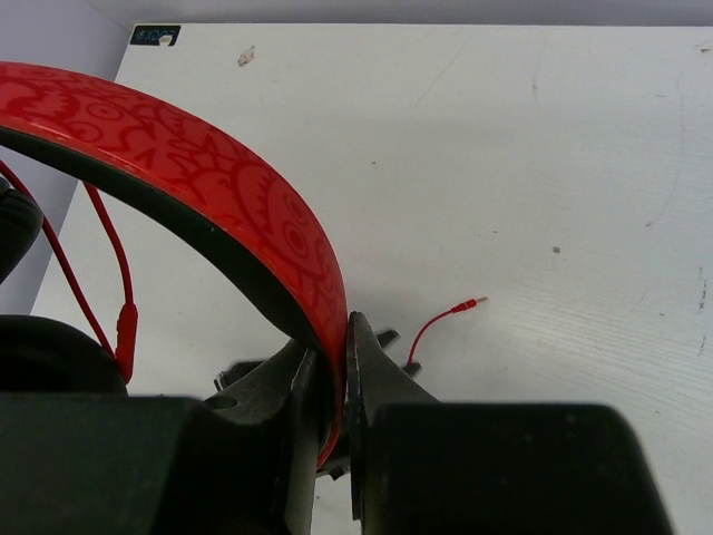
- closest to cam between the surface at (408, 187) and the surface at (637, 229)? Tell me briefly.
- Looks like the surface at (637, 229).
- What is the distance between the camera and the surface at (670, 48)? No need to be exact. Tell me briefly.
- The surface at (670, 48) sits about 377 millimetres away.
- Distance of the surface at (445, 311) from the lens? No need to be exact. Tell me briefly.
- Roughly 418 millimetres.
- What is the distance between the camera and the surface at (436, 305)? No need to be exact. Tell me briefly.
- Somewhere near 422 millimetres.
